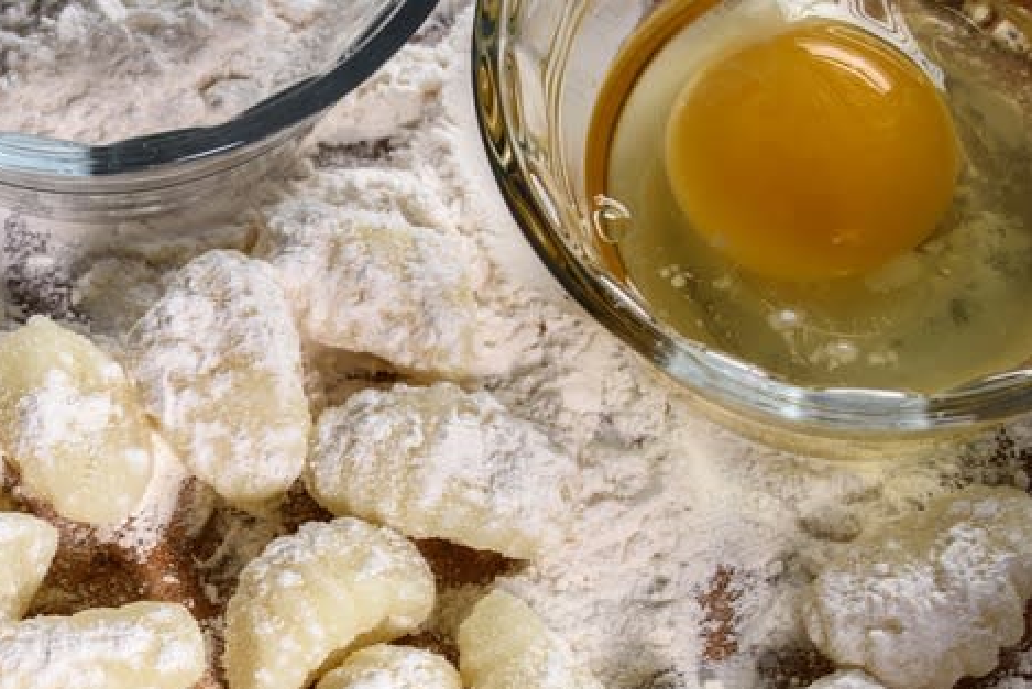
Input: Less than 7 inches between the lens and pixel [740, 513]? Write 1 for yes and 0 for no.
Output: 0
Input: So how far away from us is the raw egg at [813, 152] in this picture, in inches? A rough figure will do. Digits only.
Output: 15
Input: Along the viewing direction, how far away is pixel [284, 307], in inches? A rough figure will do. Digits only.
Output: 15
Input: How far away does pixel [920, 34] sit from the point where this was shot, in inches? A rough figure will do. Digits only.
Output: 16
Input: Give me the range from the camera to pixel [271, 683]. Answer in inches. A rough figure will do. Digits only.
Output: 14
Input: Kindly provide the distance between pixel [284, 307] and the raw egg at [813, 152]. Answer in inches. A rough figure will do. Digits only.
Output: 3
